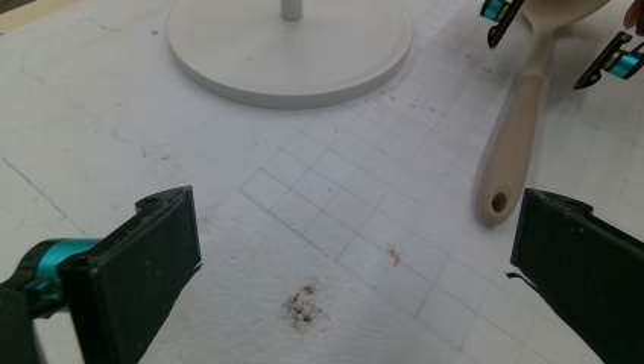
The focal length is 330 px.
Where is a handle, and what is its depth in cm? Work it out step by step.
Pixel: (508, 160)
Endpoints: (494, 144), (530, 154)
Size in pixels = sqrt((530 - 494)^2 + (154 - 144)^2) = 37 px
True size: about 2.2 cm
Distance from the camera = focal length * true size / size in pixels = 330 * 2.2 / 37 = 19.6 cm
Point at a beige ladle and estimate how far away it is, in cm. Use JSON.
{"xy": [550, 14], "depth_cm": 29.7}
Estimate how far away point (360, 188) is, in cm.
20.1
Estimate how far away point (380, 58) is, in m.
0.258
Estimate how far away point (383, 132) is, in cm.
22.7
